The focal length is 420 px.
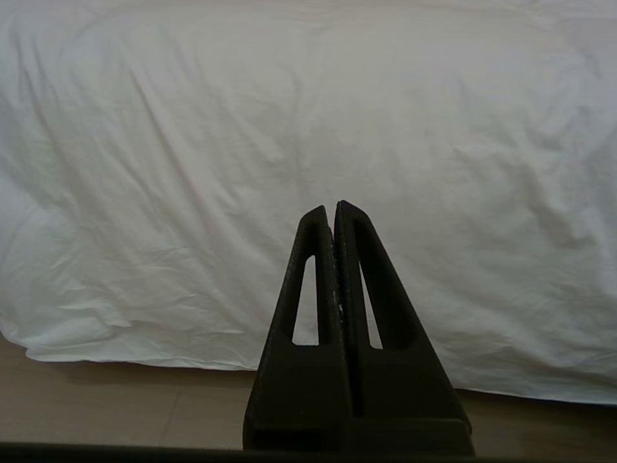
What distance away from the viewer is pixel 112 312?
22.51 inches

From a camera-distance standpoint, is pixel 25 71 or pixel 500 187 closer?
pixel 500 187

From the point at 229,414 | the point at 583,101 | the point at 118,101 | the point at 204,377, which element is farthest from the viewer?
the point at 204,377

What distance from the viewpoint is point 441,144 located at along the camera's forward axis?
1.492 ft

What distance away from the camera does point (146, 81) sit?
0.477 m

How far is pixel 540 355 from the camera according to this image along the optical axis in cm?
52.1

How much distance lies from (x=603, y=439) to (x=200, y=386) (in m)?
0.666

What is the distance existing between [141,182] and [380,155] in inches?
10.88

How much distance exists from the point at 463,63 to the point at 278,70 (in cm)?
20.3

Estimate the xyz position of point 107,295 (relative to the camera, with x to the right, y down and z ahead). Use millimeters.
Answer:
(-271, 86, 558)

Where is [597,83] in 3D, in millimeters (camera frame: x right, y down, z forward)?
(304, -155, 451)

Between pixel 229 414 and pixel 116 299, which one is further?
pixel 229 414

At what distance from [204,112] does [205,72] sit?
4.8 cm

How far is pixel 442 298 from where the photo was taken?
50.8 centimetres

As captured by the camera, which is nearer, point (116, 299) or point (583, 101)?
point (583, 101)

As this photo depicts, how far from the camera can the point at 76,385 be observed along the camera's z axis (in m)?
0.767

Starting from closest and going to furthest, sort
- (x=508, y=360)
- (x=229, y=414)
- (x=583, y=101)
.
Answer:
(x=583, y=101) < (x=508, y=360) < (x=229, y=414)

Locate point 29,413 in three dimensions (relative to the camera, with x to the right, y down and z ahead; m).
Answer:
(-0.498, 0.326, 0.728)

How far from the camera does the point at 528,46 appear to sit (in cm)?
48.9

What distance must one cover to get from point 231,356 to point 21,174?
370mm

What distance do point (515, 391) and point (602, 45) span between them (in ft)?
1.465

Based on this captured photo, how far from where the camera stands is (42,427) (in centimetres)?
71.0

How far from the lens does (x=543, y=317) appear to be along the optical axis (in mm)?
504
